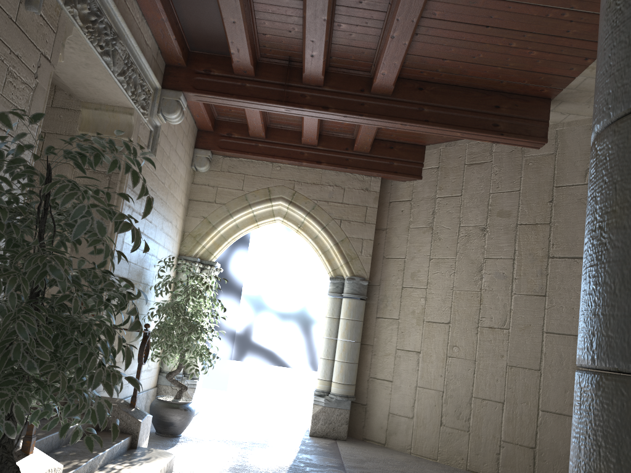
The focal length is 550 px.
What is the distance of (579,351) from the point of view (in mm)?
524

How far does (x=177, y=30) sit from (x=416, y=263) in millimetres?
3311

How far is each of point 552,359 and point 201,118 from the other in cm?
416

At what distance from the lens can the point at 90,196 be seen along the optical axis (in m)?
1.57

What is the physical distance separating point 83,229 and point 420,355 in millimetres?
4647

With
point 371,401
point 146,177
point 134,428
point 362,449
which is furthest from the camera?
point 371,401

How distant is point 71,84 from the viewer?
148 inches

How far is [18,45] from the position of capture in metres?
2.47

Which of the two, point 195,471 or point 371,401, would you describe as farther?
point 371,401

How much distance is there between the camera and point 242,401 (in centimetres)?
785

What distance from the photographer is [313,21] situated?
371cm

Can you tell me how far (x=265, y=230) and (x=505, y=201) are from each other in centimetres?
371

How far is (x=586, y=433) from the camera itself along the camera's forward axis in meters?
0.48

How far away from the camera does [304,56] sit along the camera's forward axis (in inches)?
166

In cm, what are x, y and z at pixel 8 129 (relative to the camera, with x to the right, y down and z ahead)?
(-92, -40, 163)

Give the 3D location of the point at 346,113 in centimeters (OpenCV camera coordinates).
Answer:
(26, -126, 462)

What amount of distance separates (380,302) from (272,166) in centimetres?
197

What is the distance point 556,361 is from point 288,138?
3571 millimetres

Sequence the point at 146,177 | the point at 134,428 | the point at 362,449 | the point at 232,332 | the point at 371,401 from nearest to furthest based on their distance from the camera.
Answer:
the point at 134,428 < the point at 146,177 < the point at 362,449 < the point at 371,401 < the point at 232,332

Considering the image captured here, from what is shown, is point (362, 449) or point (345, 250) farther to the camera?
point (345, 250)

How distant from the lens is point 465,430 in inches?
205

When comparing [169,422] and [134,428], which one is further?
[169,422]

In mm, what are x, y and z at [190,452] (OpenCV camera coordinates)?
(-1008, 1539, 4409)
